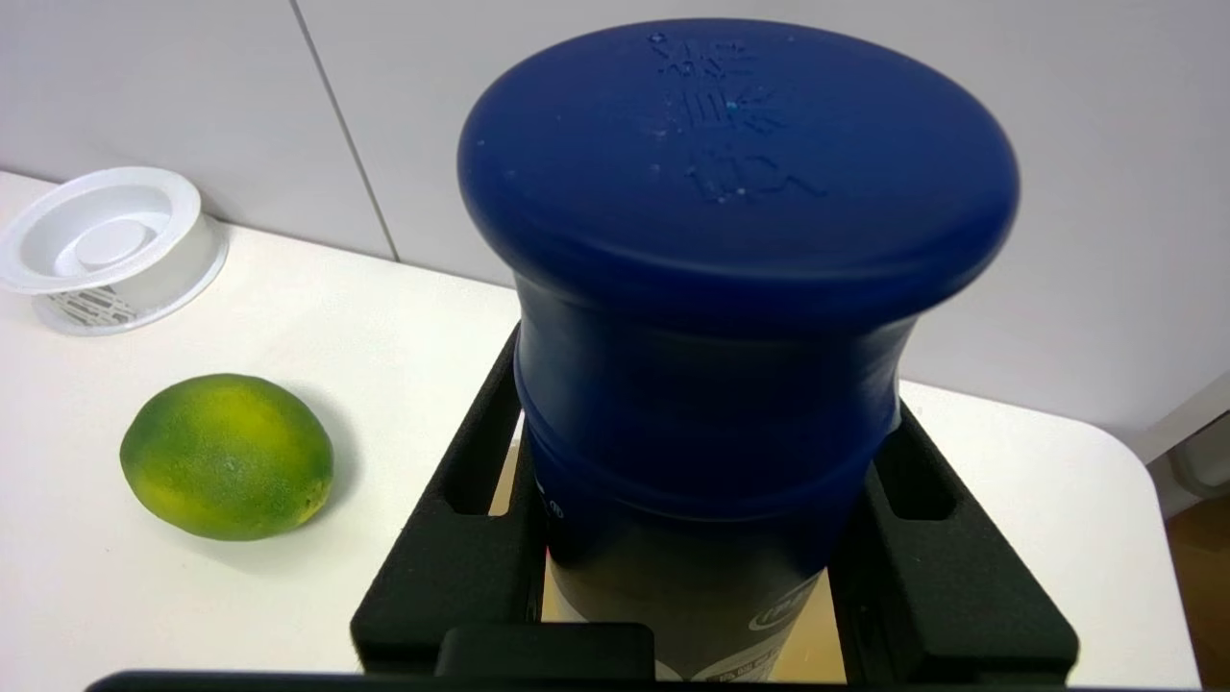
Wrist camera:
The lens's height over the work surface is 265 millimeters.
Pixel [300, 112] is 96 millimeters above the work surface.
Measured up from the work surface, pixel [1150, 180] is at 137 millimeters.
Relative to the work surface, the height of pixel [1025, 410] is 0 millimeters.
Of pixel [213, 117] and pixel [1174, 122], pixel [1174, 122] is higher.
